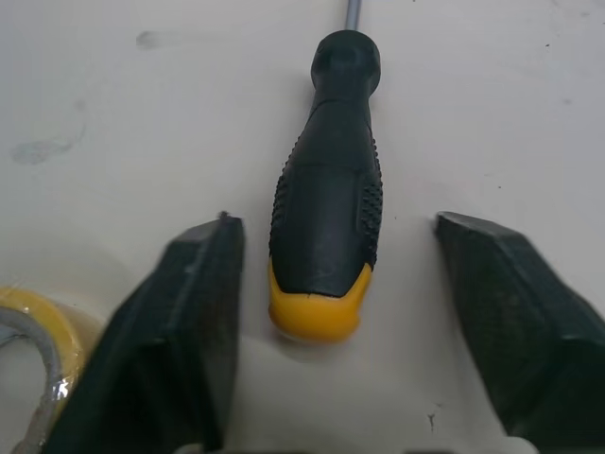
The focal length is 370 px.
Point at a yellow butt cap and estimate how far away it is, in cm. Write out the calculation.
Pixel: (318, 316)
Edges: (269, 301), (360, 304)
Size in pixels = √((360 − 269)² + (304 − 301)²) = 91 px
True size ≈ 1.9 cm
Depth = focal length × true size ÷ size in pixels = 370 × 1.9 ÷ 91 = 7.7 cm
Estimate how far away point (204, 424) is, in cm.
6.4
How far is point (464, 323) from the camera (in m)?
0.085
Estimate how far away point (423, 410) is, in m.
0.082
